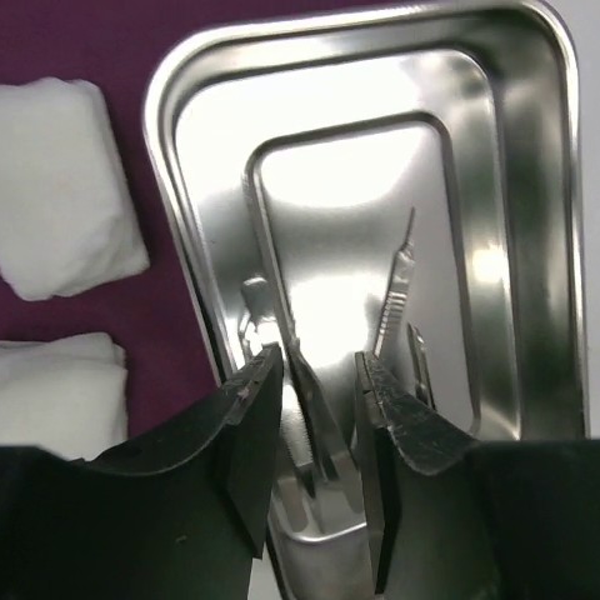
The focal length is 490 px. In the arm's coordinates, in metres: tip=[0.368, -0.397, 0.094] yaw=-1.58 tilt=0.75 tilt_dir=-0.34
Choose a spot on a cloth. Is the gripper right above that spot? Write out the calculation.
Cloth: at (30, 153)
Where the gripper would land: (316, 360)
Gap right in the picture ≈ -0.085 m
Gap up in the picture ≈ 0.065 m
Picture right, in the arm's axes = (cos(yaw), sin(yaw)) = (cos(-1.58), sin(-1.58)) = (-0.009, -1.000)
Picture up, in the arm's axes = (-sin(yaw), cos(yaw)) = (1.000, -0.009)
Move = gap right * picture right + gap up * picture up = -0.085 * (-0.009, -1.000) + 0.065 * (1.000, -0.009) = (0.066, 0.084) m
Goal = tip + move = (0.368, -0.397) + (0.066, 0.084) = (0.434, -0.313) m
Distance to move = sqrt(0.066^2 + 0.084^2) = 0.107 m
Lined up (within 0.02 m)? 0.107 >= 0.02, so no
